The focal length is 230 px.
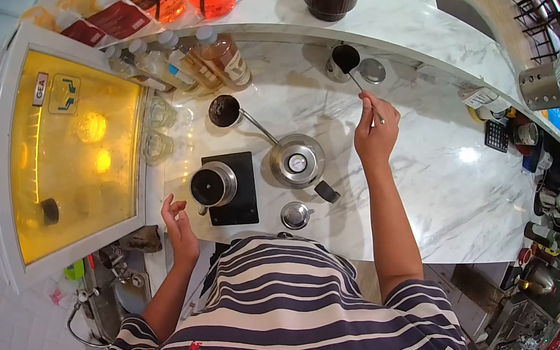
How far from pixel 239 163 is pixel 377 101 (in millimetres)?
349

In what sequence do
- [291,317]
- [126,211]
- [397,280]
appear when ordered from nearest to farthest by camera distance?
[291,317]
[397,280]
[126,211]

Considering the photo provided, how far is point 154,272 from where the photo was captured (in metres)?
0.641

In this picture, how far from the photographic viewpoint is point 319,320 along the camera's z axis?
0.221m

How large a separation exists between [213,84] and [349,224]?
0.511 metres

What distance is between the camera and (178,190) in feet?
1.979

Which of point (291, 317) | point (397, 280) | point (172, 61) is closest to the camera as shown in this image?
point (291, 317)

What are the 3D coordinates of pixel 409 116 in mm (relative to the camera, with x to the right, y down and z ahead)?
(349, -165, 547)

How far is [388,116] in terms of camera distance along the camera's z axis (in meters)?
0.362

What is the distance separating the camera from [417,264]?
344 millimetres

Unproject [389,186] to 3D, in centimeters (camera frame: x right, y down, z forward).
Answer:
(19.5, 1.8, 38.3)

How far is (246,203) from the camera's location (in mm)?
569

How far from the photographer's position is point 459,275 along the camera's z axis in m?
0.836

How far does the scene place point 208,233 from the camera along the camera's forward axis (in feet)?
1.999

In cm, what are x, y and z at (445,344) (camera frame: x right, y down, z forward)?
(18.8, 18.2, 15.5)

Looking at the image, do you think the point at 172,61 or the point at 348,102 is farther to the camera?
the point at 348,102

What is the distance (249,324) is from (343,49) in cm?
54.5

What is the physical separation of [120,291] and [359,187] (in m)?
1.150

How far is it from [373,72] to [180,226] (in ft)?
2.001

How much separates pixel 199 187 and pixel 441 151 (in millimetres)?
638

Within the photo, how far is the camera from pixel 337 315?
22.5cm

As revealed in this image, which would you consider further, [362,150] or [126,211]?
[126,211]

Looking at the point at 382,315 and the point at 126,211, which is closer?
the point at 382,315
